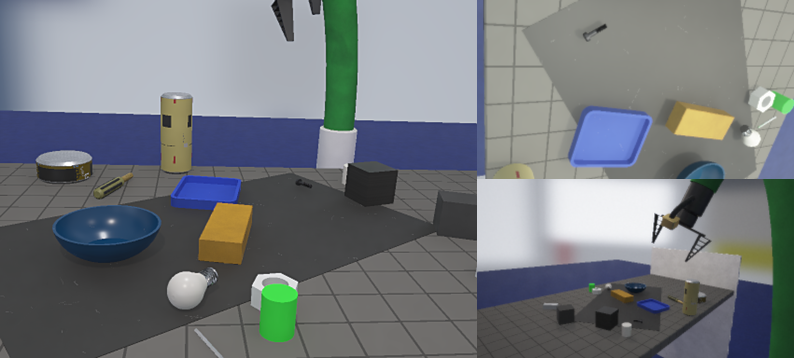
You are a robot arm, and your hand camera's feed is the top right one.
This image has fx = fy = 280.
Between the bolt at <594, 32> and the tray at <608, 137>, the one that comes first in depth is the bolt.
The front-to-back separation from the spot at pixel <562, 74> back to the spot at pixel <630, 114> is 6.6 centimeters.
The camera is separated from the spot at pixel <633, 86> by 40.6 centimeters.
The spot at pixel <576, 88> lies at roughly 36.1 centimeters from the camera.
